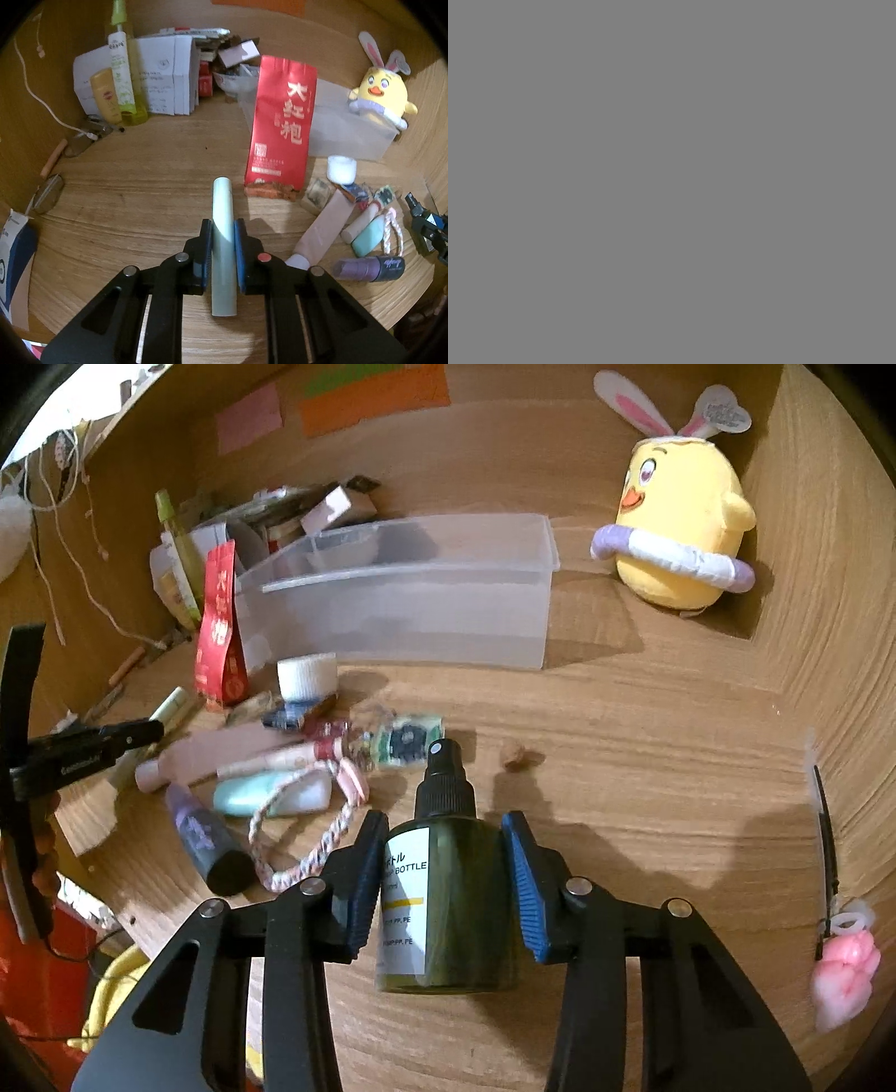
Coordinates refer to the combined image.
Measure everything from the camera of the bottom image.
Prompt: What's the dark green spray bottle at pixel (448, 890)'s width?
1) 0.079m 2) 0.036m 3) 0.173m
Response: 2

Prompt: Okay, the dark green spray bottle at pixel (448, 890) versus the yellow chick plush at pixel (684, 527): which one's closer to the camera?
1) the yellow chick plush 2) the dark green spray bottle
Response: 2

